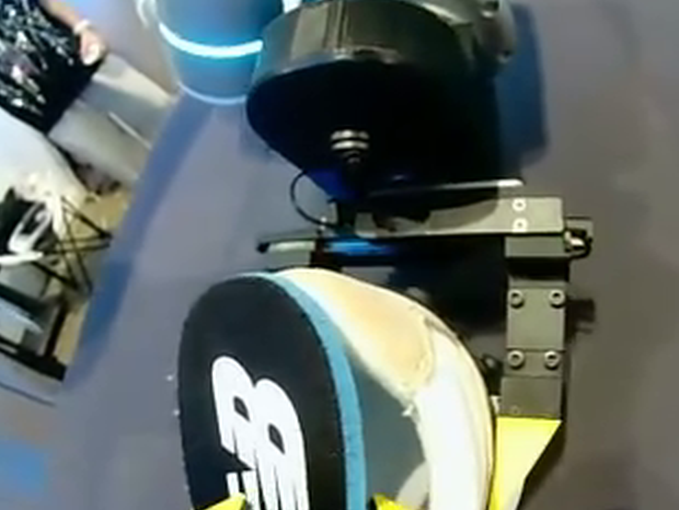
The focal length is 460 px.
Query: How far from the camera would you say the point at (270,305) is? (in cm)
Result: Approximately 10.1cm.
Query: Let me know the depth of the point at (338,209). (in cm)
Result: 18.5cm.
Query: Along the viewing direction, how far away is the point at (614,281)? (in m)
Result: That's 0.183m.
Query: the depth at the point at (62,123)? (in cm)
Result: 132.9cm, roughly.
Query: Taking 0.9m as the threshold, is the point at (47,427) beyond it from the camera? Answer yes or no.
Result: no
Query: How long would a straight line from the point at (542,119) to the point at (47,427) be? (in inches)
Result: I get 30.6in.
